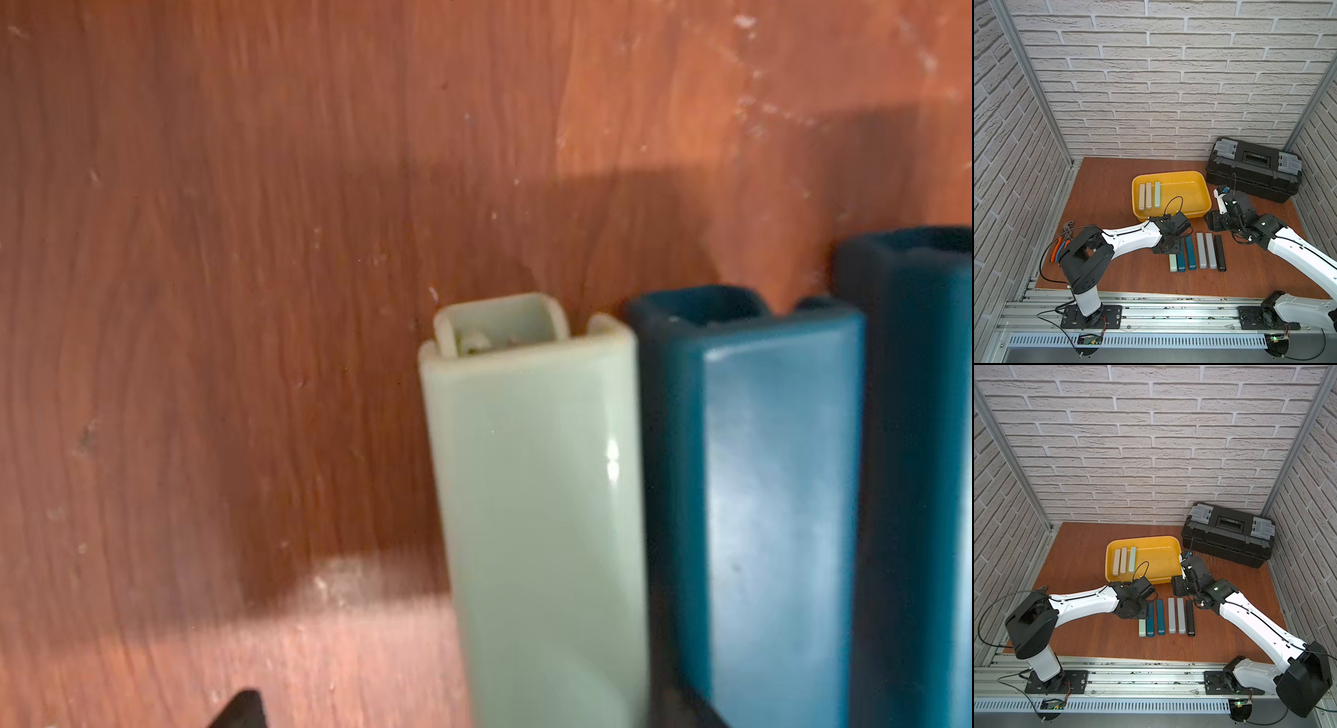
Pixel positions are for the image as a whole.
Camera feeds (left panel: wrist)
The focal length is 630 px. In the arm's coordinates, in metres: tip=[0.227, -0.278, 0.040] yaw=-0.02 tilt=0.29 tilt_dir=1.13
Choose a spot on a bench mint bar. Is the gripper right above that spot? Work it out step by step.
Bench mint bar: pixel (529, 529)
Going straight down, the gripper lands at: (474, 694)
Offset right in the picture ~ 0.006 m
Offset up in the picture ~ 0.030 m
Picture right, in the arm's axes = (cos(yaw), sin(yaw)) = (cos(-0.02), sin(-0.02)) = (1.000, -0.020)
Picture up, in the arm's axes = (-sin(yaw), cos(yaw)) = (0.020, 1.000)
Move = offset right * picture right + offset up * picture up = 0.006 * (1.000, -0.020) + 0.030 * (0.020, 1.000) = (0.007, 0.030) m
New position = tip + move = (0.227, -0.278) + (0.007, 0.030) = (0.234, -0.248) m
Length of the move = sqrt(0.007**2 + 0.030**2) = 0.031 m
Lined up (within 0.02 m)? 0.031 >= 0.02, so no
